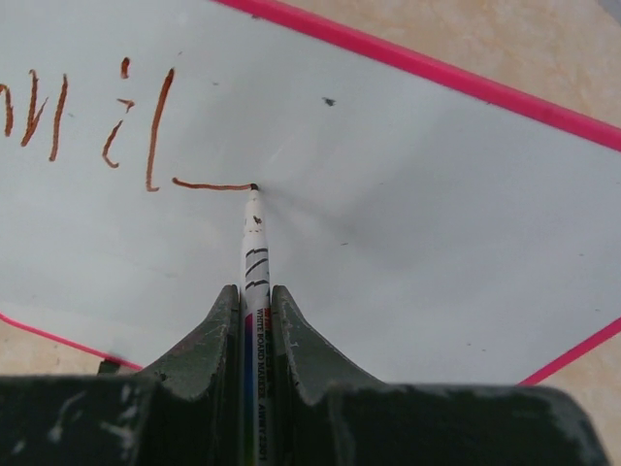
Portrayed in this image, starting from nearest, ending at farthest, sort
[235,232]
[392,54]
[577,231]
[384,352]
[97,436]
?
[97,436] < [392,54] < [577,231] < [235,232] < [384,352]

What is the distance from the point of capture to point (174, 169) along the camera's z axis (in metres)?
0.184

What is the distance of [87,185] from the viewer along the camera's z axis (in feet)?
0.652

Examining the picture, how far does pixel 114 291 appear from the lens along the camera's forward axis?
253 millimetres

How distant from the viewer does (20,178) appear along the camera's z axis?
202 millimetres

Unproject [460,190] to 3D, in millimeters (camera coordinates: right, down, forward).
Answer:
(58, -16, 169)

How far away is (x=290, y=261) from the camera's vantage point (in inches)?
8.29

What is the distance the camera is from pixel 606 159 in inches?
6.00

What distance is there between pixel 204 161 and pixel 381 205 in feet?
0.256

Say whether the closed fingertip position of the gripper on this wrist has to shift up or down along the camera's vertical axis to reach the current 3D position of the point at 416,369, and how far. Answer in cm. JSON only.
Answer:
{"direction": "down", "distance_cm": 5.8}

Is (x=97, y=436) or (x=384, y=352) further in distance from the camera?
(x=384, y=352)

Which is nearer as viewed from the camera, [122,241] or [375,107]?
[375,107]

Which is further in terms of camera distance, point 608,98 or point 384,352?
point 608,98

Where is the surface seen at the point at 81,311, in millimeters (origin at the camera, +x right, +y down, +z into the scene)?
(-157, 54, 274)

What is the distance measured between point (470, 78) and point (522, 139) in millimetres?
30

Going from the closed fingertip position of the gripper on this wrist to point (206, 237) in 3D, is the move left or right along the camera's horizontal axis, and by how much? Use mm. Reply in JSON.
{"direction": "left", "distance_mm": 35}

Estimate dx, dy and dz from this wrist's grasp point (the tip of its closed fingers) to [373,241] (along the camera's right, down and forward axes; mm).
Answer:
(46, -18, 46)

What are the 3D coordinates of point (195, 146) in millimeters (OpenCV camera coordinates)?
(-49, -37, 174)

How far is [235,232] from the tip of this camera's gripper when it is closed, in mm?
63

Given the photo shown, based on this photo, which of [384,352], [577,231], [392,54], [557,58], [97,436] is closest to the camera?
[97,436]

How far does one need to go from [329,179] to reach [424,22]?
293mm

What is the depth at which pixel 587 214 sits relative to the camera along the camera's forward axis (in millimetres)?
167

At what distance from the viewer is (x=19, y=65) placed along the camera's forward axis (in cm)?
16.1

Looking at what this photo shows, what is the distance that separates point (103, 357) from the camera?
0.313 meters

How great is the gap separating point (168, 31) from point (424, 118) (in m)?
0.095

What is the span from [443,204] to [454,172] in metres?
0.015

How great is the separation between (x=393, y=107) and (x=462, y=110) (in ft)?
0.075
